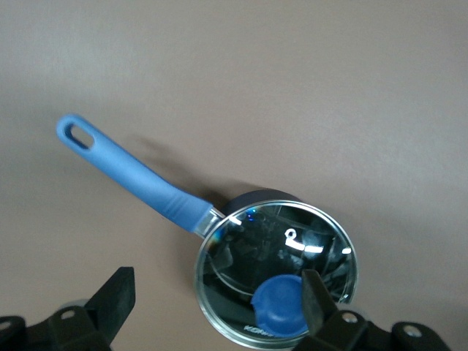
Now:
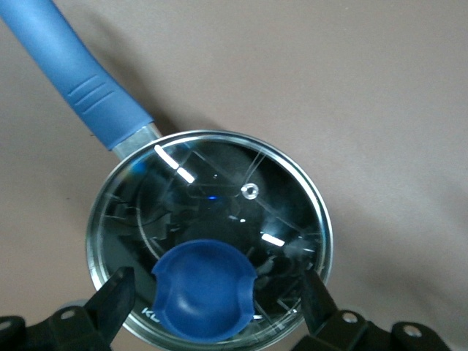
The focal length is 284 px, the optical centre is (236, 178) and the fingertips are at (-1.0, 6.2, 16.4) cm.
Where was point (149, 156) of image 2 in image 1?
[220, 231]
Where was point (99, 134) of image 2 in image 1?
[183, 225]
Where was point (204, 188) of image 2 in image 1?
[261, 241]
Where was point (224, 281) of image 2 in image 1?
[294, 296]
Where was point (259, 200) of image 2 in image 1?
[298, 237]
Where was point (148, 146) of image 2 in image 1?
[219, 226]
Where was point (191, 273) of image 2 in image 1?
[273, 297]
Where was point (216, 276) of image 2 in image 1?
[288, 295]
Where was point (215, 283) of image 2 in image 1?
[289, 299]
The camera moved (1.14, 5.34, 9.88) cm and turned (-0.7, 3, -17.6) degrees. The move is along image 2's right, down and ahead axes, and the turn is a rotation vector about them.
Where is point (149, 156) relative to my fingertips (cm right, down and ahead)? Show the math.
In image 1: (220, 231)
Lens distortion: small
Without the rotation = (220, 231) rotated by (0.7, -3, 17.6) degrees = (190, 218)
Parallax in y = 218 − 156 = 62 px
Pixels from centre = 218 − 178 = 40 px
Depth = (focal length × move down − pixels from centre × move ahead) ÷ parallax = (284 × 5.34 − 40 × 9.88) ÷ 62 = (1516.56 − 395.2) ÷ 62 = 1121.36 ÷ 62 = 18.1 cm
Right of the camera = (x − centre x) × depth ÷ focal length = (149 − 236) × 18.1 ÷ 284 = -5.5 cm
Down from the camera = (y − centre y) × depth ÷ focal length = (156 − 178) × 18.1 ÷ 284 = -1.4 cm
Offset = (right, down, depth) − fingertips = (-5.5, -1.4, 18.1) − (-1.0, 6.2, 16.4) = (-4.5, -7.6, 1.7) cm
If I closed now, would that point be between the fingertips? no
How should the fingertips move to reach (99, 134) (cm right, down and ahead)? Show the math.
In image 1: (183, 225)
Lens distortion: small
Without the rotation = (183, 225) rotated by (0.7, -3, 17.6) degrees = (156, 201)
Parallax in y = 201 − 134 = 67 px
Pixels from centre = 201 − 178 = 23 px
Depth = (focal length × move down − pixels from centre × move ahead) ÷ parallax = (284 × 5.34 − 23 × 9.88) ÷ 67 = (1516.56 − 227.24) ÷ 67 = 1289.32 ÷ 67 = 19.2 cm
Right of the camera = (x − centre x) × depth ÷ focal length = (99 − 236) × 19.2 ÷ 284 = -9.3 cm
Down from the camera = (y − centre y) × depth ÷ focal length = (134 − 178) × 19.2 ÷ 284 = -3.0 cm
Offset = (right, down, depth) − fingertips = (-9.3, -3.0, 19.2) − (-1.0, 6.2, 16.4) = (-8.3, -9.2, 2.8) cm
If I closed now, would that point be between the fingertips? no
